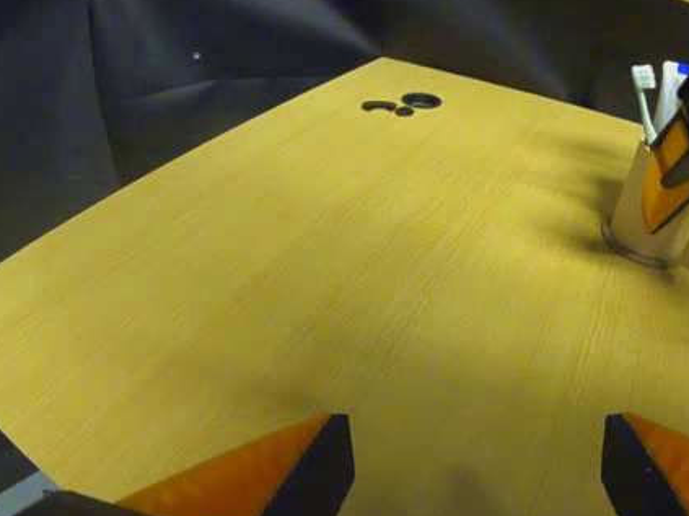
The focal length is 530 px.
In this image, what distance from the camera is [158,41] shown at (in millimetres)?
678

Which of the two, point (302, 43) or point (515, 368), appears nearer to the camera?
point (515, 368)

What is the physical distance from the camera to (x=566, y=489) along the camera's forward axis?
24.0 centimetres

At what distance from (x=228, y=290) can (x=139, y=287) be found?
0.070m

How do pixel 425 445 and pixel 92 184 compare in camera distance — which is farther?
pixel 92 184

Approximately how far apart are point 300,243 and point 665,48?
1.718 feet

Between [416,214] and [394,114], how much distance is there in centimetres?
22.8

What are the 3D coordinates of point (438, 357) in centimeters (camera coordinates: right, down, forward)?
(5.7, 7.3, 32.4)

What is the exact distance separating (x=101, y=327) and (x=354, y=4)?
599mm

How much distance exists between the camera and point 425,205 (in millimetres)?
463

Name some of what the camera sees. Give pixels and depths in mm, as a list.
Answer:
- desktop (421, 297): 370 mm
- cup (634, 207): 387 mm

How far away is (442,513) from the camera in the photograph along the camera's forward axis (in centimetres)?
23.5

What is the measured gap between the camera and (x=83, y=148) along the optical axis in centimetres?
68.0

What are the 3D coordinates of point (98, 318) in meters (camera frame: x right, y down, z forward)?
(-0.178, 0.052, 0.343)

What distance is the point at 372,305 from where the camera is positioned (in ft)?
1.191

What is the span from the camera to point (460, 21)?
635 mm

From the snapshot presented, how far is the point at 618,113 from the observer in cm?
62.6

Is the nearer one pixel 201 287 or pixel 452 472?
pixel 452 472
